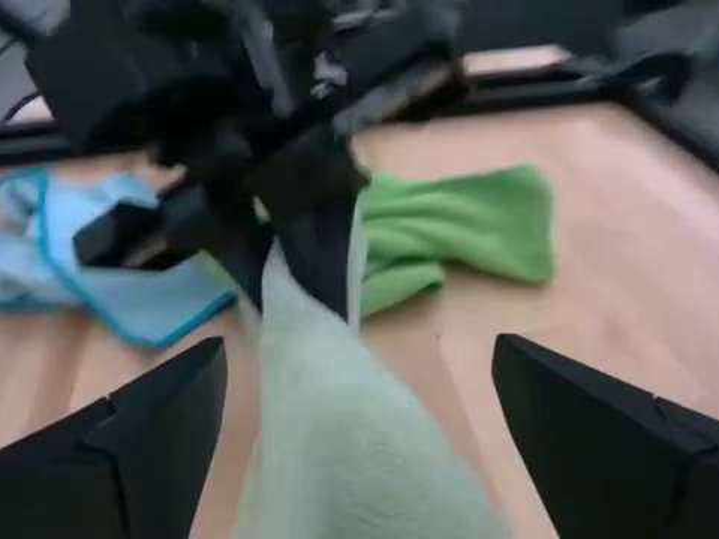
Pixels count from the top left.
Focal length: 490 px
Q: How far does the hand need to go straight ahead to be even with the cloth near (12, 268)?
A: 9.8 centimetres B: 21.6 centimetres
A: B: 21.6 centimetres
Q: Compute the lateral displacement of the cloth near (12, 268) from the center of the fingertips.
A: left by 21.7 centimetres B: right by 21.7 centimetres
A: A: left by 21.7 centimetres
